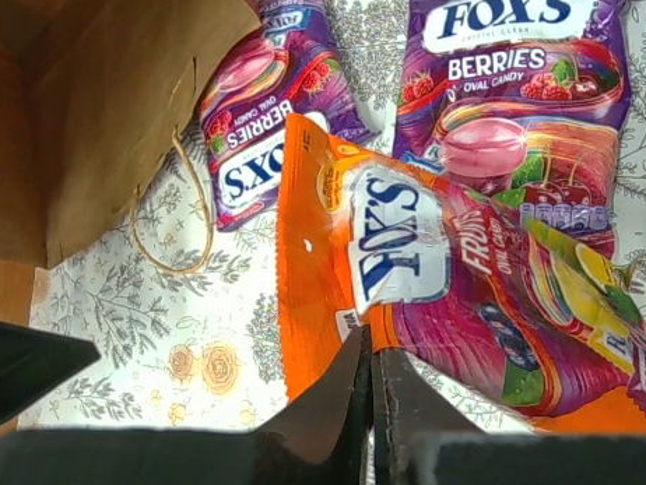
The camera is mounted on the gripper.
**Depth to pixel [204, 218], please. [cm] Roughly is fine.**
43 centimeters.

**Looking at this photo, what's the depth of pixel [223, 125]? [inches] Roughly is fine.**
15 inches.

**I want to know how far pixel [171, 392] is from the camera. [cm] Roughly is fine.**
43 centimeters.

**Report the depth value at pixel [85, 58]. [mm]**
561 millimeters.

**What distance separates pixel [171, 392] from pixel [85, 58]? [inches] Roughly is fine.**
13 inches.

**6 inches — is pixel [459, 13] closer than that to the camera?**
No.

